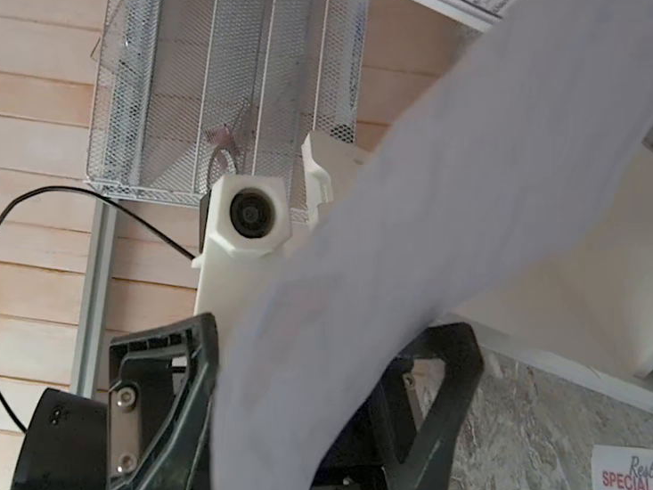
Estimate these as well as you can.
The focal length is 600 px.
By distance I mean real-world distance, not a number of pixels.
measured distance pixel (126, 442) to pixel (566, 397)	0.376 m
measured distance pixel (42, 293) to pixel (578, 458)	0.634 m
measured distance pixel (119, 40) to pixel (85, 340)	0.356 m
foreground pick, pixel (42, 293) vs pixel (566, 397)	Pixel (566, 397)
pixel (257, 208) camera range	0.267 m
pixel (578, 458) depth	0.458 m
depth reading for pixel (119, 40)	0.696 m
